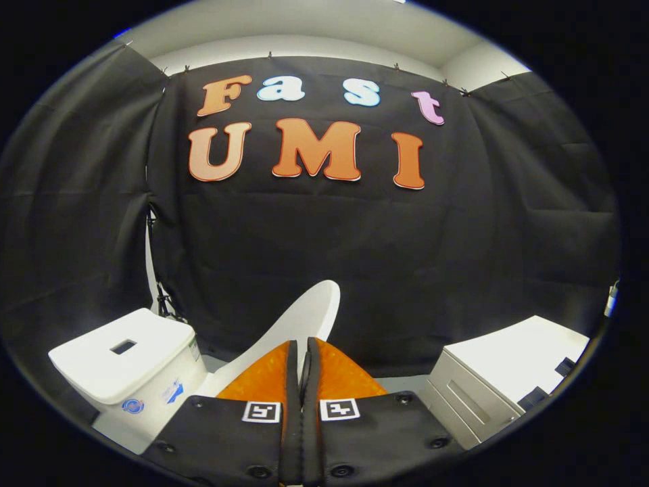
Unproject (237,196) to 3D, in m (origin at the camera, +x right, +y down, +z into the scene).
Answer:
(-0.415, -0.264, 0.973)

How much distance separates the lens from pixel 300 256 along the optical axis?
3.291ft

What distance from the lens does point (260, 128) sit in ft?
2.971

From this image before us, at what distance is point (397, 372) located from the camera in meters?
1.072

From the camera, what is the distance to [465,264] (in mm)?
976

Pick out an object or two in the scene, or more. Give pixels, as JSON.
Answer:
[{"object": "white toilet lid", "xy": [304, 311]}, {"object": "white cabinet", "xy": [507, 379]}]

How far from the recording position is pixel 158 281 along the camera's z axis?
47.05 inches

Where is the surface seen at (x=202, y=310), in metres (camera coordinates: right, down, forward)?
(-0.753, 0.482, 1.148)

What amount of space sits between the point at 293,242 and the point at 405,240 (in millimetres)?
519

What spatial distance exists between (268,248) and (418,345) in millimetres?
1053

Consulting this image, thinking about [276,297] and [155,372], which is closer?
[155,372]

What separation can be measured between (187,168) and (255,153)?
0.428m

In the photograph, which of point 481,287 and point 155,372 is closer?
point 155,372

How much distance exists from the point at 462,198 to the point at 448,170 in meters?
0.178

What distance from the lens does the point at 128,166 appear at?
725 mm

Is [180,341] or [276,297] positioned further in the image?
[276,297]

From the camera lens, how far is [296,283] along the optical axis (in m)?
1.028

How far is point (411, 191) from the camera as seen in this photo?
0.939 meters
